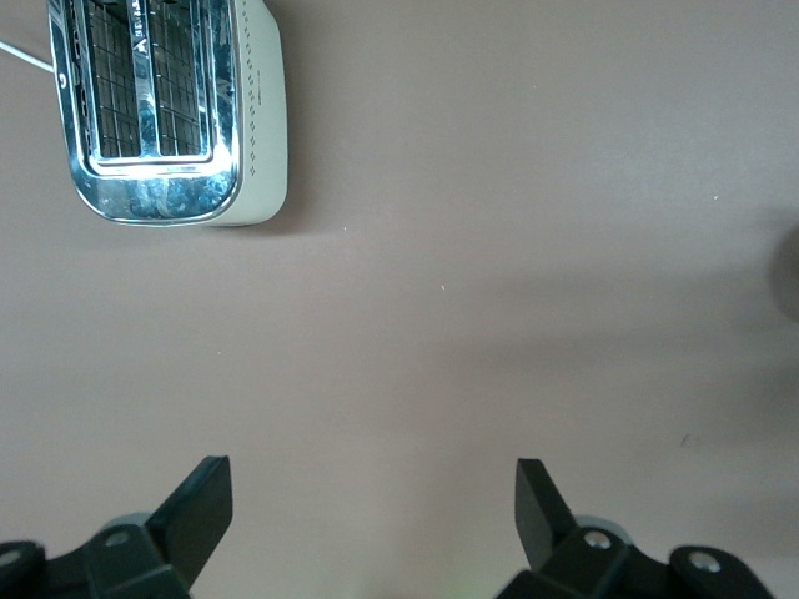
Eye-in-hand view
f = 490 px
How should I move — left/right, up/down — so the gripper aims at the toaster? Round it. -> Left by 8 inches / up by 9 inches
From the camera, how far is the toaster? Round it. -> 17 inches
